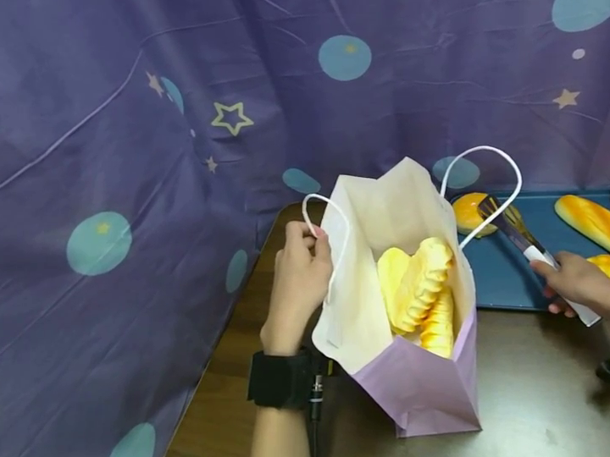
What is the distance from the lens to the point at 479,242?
66.7 centimetres

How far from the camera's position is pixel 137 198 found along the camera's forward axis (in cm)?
45.4

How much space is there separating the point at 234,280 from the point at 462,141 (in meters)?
0.477

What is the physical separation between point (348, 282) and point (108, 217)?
11.43 inches

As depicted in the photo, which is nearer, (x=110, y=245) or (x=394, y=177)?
(x=110, y=245)

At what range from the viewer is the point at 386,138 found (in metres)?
0.692

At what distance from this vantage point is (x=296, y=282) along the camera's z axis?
41.6cm

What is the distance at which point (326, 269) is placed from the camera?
42.5 centimetres

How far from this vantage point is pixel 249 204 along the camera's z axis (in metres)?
0.835

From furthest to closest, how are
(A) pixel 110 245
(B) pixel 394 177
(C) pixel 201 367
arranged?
(C) pixel 201 367
(B) pixel 394 177
(A) pixel 110 245

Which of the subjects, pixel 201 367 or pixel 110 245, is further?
pixel 201 367

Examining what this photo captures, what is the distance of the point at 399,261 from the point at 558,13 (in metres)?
0.412

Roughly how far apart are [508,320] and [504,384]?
0.107m

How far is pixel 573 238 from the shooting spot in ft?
1.974

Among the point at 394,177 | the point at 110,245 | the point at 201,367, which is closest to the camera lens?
the point at 110,245

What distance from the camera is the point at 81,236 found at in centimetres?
39.1

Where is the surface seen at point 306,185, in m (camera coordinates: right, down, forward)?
(0.005, -0.102, 0.843)

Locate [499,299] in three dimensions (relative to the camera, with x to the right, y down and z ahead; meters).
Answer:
(0.301, 0.122, 0.589)

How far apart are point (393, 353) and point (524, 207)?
1.624 feet

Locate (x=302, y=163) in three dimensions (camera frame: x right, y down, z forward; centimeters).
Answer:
(-0.3, -14.3, 79.1)

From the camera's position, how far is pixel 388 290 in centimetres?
59.6

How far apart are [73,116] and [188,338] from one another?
37.5cm
